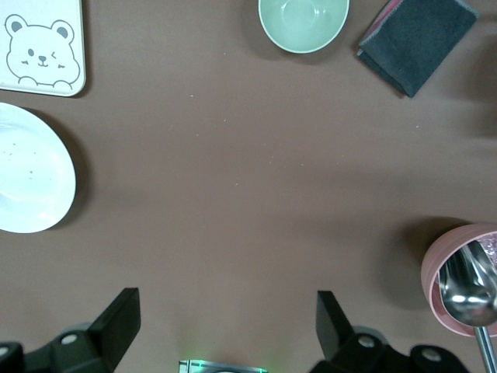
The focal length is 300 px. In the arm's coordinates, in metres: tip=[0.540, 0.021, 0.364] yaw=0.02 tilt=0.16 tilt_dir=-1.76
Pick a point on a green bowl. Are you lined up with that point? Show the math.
Green bowl: at (300, 26)
Where the gripper would land: (249, 164)
Offset right in the picture ≈ 0.078 m
Offset up in the picture ≈ 0.211 m
Picture right, in the arm's axes = (cos(yaw), sin(yaw)) = (cos(0.02), sin(0.02)) = (1.000, 0.020)
Picture up, in the arm's axes = (-sin(yaw), cos(yaw)) = (-0.020, 1.000)
Move = offset right × picture right + offset up × picture up = 0.078 × (1.000, 0.020) + 0.211 × (-0.020, 1.000) = (0.074, 0.213) m
Goal = tip + move = (0.540, 0.021) + (0.074, 0.213) = (0.614, 0.234) m
Distance to move = √(0.074² + 0.213²) = 0.225 m
Lined up (within 0.02 m)? 0.225 ≥ 0.02, so no
